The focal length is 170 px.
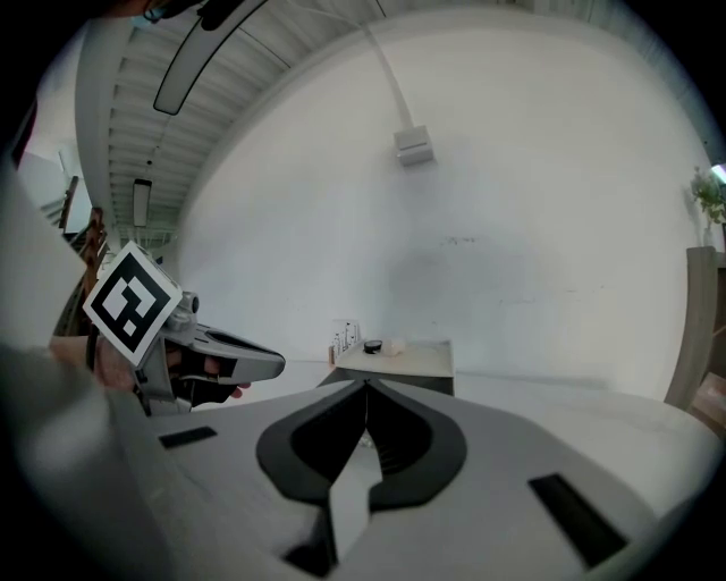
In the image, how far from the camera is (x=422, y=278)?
39.6 centimetres

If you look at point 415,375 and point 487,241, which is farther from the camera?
point 487,241

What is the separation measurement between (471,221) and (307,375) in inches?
22.63

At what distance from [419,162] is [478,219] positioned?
208 mm

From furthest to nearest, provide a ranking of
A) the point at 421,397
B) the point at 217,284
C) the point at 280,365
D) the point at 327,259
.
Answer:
the point at 217,284 → the point at 327,259 → the point at 280,365 → the point at 421,397

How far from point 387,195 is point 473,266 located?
0.28 m

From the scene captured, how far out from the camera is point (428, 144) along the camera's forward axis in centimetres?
31.5

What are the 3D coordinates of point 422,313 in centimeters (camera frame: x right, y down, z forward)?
(13.8, 4.7, 40.2)

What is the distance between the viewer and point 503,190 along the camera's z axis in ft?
0.96

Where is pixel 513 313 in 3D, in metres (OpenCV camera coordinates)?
(0.329, 0.043, 0.311)

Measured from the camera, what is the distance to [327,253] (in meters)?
0.51

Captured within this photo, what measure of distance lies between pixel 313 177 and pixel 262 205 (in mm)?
304

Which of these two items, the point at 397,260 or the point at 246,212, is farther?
the point at 246,212

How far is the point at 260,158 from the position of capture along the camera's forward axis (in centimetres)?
64.7

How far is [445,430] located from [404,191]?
0.47m

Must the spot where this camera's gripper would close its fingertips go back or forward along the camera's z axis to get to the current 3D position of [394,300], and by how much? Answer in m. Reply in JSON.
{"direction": "forward", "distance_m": 0.324}

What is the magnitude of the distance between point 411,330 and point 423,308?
66 millimetres

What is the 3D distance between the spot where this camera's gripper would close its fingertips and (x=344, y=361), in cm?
27.6

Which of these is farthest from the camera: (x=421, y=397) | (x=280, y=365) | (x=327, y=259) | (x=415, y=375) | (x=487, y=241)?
(x=327, y=259)

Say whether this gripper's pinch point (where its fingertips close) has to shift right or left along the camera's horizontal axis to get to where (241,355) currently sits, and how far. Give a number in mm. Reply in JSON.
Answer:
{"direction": "left", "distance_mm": 107}

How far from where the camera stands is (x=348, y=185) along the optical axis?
45.5cm

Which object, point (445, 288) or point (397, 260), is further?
point (397, 260)

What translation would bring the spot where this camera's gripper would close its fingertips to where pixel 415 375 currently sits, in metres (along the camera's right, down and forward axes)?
(0.096, 0.091, 0.176)

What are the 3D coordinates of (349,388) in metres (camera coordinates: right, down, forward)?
(-0.009, 0.056, 0.093)

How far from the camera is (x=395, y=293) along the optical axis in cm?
42.7

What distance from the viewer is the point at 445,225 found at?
36.1 centimetres

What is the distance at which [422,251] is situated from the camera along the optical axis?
1.279 feet
